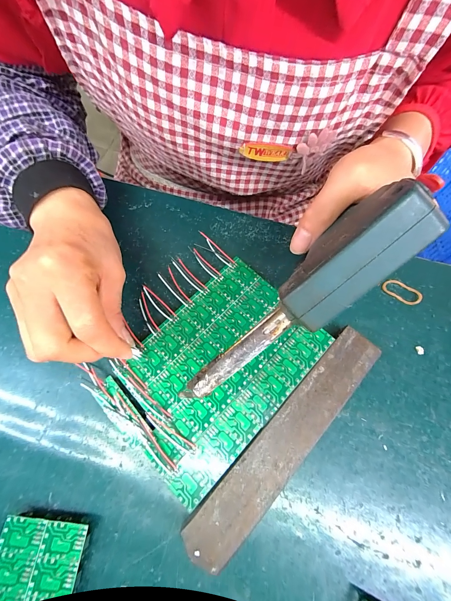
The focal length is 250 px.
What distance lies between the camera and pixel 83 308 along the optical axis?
0.517 ft

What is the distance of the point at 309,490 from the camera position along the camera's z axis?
7.50 inches

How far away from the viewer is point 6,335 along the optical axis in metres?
0.234

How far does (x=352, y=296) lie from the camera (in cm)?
12.6

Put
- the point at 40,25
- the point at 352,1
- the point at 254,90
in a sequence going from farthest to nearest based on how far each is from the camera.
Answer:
the point at 40,25
the point at 254,90
the point at 352,1

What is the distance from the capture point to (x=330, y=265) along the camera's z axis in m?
0.124

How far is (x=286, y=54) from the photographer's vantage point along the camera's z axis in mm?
154

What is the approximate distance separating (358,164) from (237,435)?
20.5 cm

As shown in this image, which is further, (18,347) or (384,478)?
(18,347)

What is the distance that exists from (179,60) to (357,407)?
0.282 meters

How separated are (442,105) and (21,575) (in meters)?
0.489

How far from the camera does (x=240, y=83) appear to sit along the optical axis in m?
0.170

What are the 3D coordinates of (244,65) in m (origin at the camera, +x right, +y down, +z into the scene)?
(0.012, -0.148, 0.161)

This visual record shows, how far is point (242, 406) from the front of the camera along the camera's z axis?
0.200 metres

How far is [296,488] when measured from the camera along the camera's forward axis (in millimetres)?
191

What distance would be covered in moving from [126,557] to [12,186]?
29.5 cm

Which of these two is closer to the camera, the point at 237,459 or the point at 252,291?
the point at 237,459

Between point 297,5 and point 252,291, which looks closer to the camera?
point 297,5

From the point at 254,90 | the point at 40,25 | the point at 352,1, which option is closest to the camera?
the point at 352,1

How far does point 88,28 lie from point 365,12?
0.167 m

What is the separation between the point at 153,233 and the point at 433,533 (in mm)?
340

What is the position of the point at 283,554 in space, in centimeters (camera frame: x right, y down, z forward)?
(4.0, 17.6, 17.6)

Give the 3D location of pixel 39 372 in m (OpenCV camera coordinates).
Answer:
(-0.163, 0.063, 0.223)
